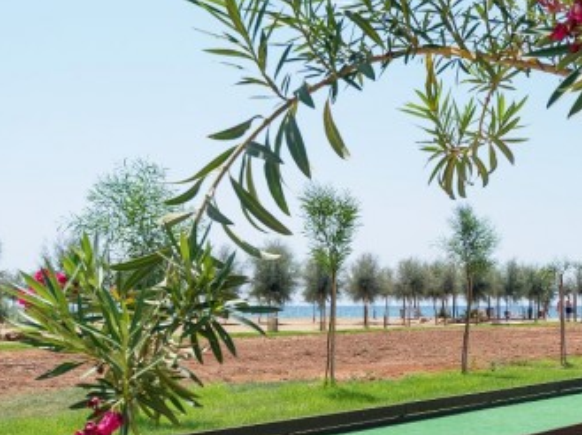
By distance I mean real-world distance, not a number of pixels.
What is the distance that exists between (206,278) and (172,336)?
6.8 inches

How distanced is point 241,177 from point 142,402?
2.15 ft

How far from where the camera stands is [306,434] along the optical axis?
1258 centimetres

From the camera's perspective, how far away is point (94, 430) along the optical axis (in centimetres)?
245

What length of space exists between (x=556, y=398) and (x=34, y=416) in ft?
29.5

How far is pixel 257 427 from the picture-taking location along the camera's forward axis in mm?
12031

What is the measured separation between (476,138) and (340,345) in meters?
33.5

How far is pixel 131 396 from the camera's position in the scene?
2.47 metres

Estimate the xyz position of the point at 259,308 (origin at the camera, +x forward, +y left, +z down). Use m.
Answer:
(2.36, 0.08, 0.22)

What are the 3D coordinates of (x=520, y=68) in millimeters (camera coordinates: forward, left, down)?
(3659, -850, -551)

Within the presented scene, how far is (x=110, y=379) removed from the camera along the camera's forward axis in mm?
2528

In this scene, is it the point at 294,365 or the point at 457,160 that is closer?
the point at 457,160

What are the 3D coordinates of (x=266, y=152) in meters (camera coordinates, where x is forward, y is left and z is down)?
(2.68, 0.07, -0.17)

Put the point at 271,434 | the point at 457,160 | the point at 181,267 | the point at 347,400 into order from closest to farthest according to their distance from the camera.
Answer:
1. the point at 181,267
2. the point at 457,160
3. the point at 271,434
4. the point at 347,400

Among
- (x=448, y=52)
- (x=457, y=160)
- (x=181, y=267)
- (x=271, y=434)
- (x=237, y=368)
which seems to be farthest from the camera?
(x=237, y=368)

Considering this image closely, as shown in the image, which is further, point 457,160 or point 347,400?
point 347,400

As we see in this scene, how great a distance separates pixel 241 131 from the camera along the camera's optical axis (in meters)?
2.78

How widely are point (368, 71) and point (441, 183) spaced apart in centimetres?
120

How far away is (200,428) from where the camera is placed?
519 inches

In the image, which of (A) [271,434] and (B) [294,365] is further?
(B) [294,365]

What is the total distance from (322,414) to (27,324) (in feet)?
36.9

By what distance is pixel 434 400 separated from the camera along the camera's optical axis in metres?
15.0

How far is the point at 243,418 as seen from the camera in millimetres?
14092
